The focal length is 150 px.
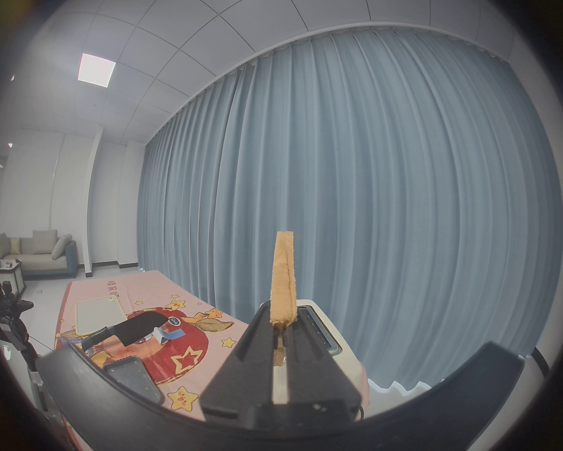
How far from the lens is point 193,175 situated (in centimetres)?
139.1

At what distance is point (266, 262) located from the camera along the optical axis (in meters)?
0.98

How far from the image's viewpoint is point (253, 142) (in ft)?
3.56

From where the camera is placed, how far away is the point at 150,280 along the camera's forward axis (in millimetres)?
648

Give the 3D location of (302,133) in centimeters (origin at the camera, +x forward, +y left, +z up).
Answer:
(90.4, -13.9, 60.4)

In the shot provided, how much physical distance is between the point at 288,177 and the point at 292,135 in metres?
0.29

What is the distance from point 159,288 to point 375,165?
1.27 meters

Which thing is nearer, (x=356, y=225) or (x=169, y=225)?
(x=356, y=225)

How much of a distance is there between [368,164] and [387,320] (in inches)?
33.85

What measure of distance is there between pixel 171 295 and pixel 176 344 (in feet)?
1.09

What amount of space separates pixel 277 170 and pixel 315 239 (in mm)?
507

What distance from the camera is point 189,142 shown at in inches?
58.96

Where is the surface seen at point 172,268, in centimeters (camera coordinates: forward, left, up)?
(165.7, 138.5, -55.0)

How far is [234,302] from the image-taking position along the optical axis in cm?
110.0

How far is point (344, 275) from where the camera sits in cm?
75.1

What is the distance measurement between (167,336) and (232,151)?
4.124 feet

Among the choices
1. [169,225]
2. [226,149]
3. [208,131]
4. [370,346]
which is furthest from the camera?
[169,225]

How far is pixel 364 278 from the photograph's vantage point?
2.373 feet

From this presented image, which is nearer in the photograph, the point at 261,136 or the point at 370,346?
the point at 370,346

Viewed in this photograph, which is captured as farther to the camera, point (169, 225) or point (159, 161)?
point (159, 161)

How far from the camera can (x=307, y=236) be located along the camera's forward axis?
856mm

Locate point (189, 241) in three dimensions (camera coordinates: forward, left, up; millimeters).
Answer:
(1431, 953, -169)

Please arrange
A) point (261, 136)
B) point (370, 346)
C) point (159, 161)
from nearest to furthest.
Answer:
point (370, 346)
point (261, 136)
point (159, 161)
